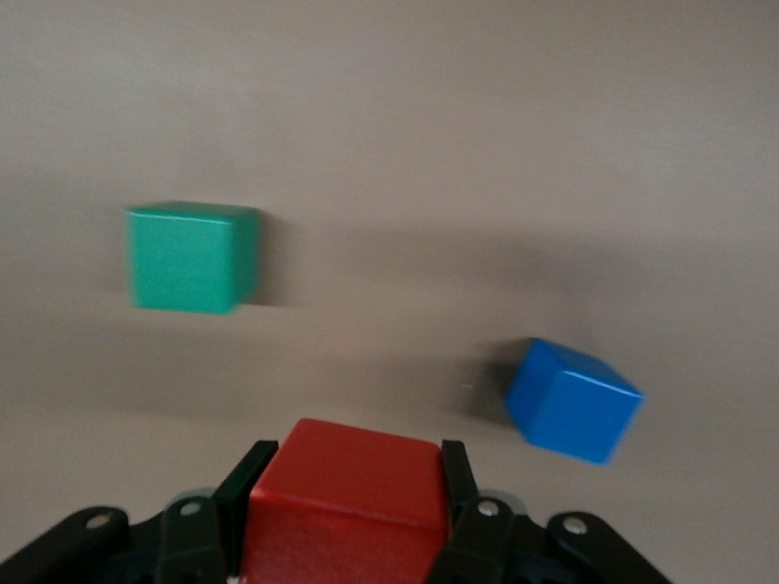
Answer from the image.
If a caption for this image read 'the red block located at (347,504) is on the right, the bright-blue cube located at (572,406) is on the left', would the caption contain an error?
yes
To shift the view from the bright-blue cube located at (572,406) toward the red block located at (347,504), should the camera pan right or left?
left
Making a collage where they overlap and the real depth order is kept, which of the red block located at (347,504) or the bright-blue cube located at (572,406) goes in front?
the red block
